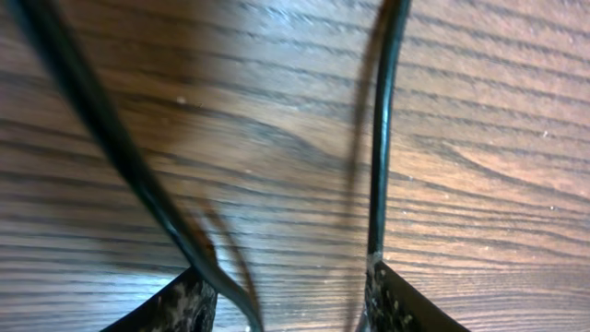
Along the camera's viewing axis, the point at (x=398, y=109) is 0.094 m out.
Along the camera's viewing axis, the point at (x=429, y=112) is 0.098 m out.
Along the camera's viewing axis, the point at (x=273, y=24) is 0.073 m out.
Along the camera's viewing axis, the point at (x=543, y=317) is 0.192 m out.
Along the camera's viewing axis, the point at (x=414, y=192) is 0.110 m out.
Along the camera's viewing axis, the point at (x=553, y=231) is 0.153 m out.
